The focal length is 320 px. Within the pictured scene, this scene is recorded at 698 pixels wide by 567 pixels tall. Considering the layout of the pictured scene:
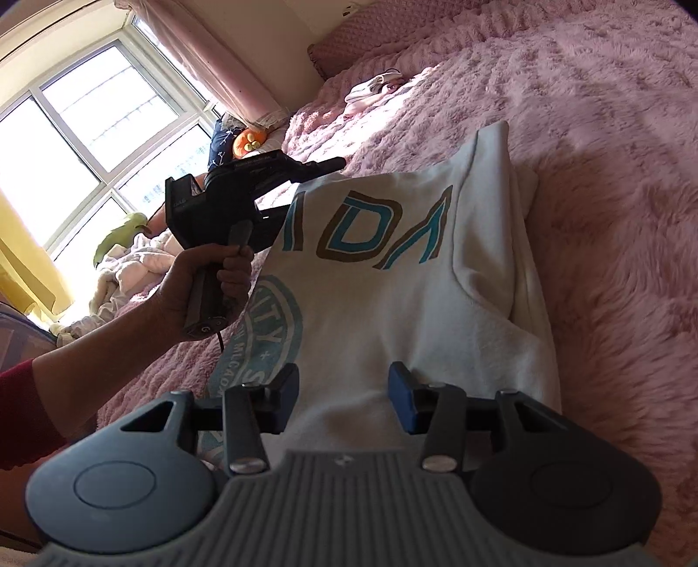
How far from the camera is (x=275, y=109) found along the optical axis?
1501 mm

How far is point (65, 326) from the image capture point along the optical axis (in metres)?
0.869

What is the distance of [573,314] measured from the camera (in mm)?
129

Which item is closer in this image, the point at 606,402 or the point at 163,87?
the point at 606,402

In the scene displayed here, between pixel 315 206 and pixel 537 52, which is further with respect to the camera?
pixel 537 52

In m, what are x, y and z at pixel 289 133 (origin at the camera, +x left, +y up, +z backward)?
(0.262, 0.770, -1.419)

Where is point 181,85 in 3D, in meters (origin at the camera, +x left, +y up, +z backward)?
(1.199, 1.535, -1.818)

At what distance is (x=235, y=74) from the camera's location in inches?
53.56

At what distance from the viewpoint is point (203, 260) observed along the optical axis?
0.272 m

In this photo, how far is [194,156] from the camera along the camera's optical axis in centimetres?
197.5

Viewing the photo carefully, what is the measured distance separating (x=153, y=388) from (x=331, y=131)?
102.1 cm

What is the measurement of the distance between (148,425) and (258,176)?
0.249 meters

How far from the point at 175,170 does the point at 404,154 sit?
2003mm

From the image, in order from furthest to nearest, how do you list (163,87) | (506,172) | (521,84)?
(163,87), (521,84), (506,172)

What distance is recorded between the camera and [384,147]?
496mm

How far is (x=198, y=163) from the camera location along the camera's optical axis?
199.0 centimetres

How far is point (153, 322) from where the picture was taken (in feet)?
0.887

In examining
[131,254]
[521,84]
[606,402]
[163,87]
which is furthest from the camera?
[163,87]

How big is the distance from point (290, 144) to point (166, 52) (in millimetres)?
1028

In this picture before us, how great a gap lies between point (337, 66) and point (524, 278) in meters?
2.213

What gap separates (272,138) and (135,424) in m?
1.750

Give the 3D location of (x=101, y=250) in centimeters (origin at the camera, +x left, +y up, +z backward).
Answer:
(110.3, 19.7, -117.0)

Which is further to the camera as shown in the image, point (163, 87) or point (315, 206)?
point (163, 87)
